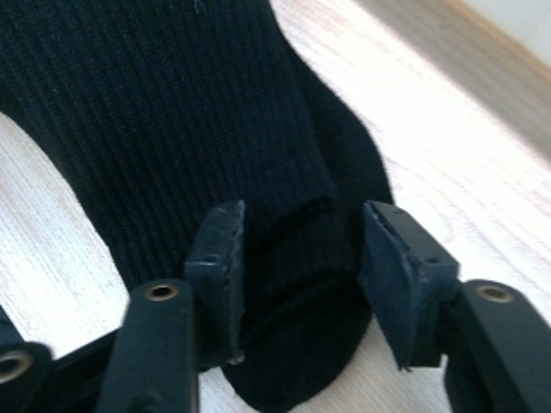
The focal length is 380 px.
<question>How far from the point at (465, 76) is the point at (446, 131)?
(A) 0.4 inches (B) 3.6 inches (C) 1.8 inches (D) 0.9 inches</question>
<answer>(D) 0.9 inches</answer>
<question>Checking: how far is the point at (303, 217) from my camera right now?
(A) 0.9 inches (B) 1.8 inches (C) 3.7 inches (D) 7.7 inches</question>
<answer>(C) 3.7 inches</answer>
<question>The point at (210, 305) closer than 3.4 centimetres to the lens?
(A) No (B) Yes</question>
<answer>(A) No</answer>
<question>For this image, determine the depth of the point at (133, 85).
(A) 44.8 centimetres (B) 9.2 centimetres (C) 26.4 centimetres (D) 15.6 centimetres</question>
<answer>(B) 9.2 centimetres</answer>
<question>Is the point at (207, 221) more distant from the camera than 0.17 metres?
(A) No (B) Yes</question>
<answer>(A) No</answer>
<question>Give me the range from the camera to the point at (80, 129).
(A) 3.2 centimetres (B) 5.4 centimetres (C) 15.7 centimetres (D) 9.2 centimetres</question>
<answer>(D) 9.2 centimetres</answer>
